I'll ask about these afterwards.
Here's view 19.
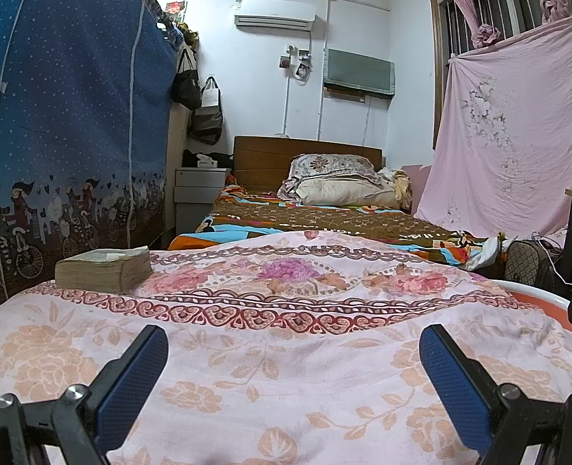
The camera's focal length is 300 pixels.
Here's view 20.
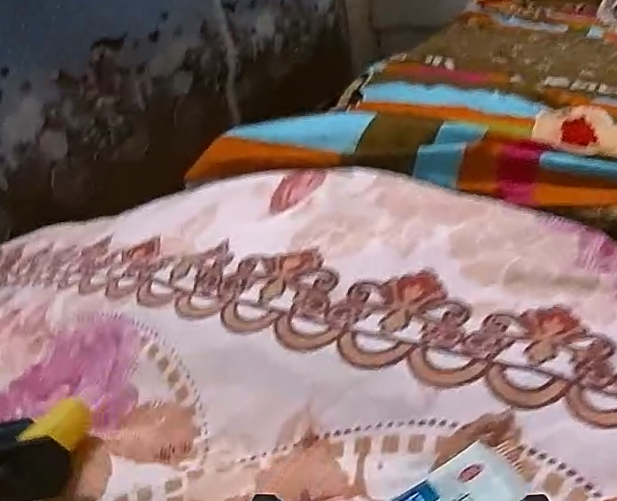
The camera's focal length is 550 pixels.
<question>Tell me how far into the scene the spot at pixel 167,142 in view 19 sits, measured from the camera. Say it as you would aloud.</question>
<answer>six feet</answer>
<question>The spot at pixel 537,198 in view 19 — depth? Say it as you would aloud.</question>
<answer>three feet</answer>
